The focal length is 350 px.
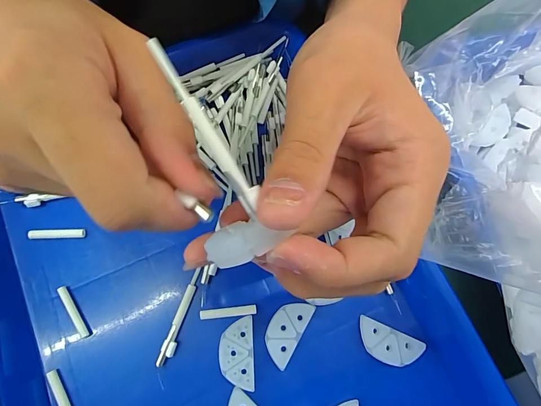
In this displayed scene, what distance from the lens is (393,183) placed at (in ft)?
0.417

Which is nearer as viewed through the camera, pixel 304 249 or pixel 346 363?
pixel 304 249

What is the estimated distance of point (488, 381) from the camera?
189 millimetres

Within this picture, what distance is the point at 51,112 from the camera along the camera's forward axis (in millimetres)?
98

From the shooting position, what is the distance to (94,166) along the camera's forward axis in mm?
102

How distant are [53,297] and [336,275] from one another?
7.41 inches

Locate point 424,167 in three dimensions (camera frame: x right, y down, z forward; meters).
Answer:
(0.055, -0.013, 0.125)

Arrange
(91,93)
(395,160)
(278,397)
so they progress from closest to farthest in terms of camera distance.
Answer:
(91,93) < (395,160) < (278,397)

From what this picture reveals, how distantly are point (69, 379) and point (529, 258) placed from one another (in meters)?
0.247

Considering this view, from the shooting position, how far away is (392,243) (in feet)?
0.384

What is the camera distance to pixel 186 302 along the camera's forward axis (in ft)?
0.698

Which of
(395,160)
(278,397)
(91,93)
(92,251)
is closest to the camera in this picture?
(91,93)

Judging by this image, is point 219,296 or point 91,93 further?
point 219,296

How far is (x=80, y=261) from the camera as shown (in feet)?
0.723

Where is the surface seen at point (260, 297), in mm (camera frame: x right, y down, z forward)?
(-6, 58, 214)

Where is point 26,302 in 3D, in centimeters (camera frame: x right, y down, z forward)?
(-14.7, 6.0, 21.1)

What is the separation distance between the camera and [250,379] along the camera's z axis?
0.651 ft

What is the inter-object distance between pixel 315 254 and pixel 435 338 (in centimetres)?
14.1

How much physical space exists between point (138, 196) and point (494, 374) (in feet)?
0.660

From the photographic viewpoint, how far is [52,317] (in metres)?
0.212

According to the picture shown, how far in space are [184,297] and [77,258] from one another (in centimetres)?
7.3

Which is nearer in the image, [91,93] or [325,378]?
[91,93]

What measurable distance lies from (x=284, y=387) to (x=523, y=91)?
256 mm
